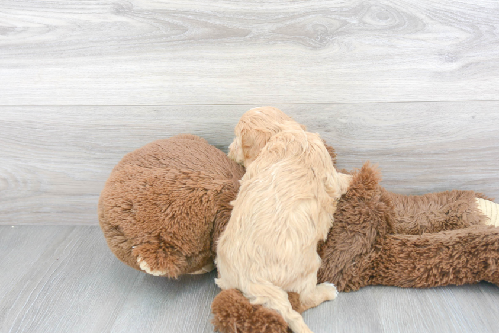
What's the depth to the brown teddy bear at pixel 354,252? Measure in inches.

roughly 30.2 in

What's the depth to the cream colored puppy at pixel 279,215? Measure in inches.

roughly 27.1 in

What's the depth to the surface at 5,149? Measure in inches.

roughly 36.7 in

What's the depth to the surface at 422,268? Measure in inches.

roughly 30.0 in

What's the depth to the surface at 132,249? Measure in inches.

roughly 29.5 in

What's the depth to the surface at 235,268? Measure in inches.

roughly 27.3 in

